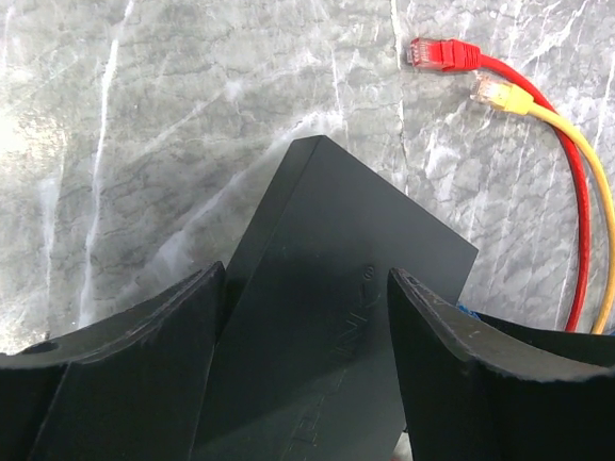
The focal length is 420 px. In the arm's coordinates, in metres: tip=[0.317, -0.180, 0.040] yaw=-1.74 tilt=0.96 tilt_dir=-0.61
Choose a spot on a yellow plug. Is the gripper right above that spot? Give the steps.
Yellow plug: at (508, 97)
Spot straight below the gripper: (304, 276)
Gap right in the picture ≈ 0.128 m
Gap up in the picture ≈ 0.086 m
Picture right, in the arm's axes = (cos(yaw), sin(yaw)) = (cos(-1.74), sin(-1.74)) = (-0.168, -0.986)
Picture up, in the arm's axes = (-sin(yaw), cos(yaw)) = (0.986, -0.168)
Move = gap right × picture right + gap up × picture up = 0.128 × (-0.168, -0.986) + 0.086 × (0.986, -0.168) = (0.063, -0.141) m
Target = tip + move = (0.317, -0.180) + (0.063, -0.141) = (0.380, -0.321) m
Length of the move = √(0.063² + (-0.141)²) = 0.154 m
Lined up (within 0.02 m)? 0.154 ≥ 0.02, so no
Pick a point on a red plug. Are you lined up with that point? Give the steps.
Red plug: at (433, 54)
Spot straight below the gripper: (304, 276)
Gap right in the picture ≈ 0.077 m
Gap up in the picture ≈ 0.098 m
Picture right, in the arm's axes = (cos(yaw), sin(yaw)) = (cos(-1.74), sin(-1.74)) = (-0.168, -0.986)
Picture up, in the arm's axes = (-sin(yaw), cos(yaw)) = (0.986, -0.168)
Move = gap right × picture right + gap up × picture up = 0.077 × (-0.168, -0.986) + 0.098 × (0.986, -0.168) = (0.084, -0.092) m
Target = tip + move = (0.317, -0.180) + (0.084, -0.092) = (0.401, -0.272) m
Length of the move = √(0.084² + (-0.092)²) = 0.125 m
Lined up (within 0.02 m)? 0.125 ≥ 0.02, so no
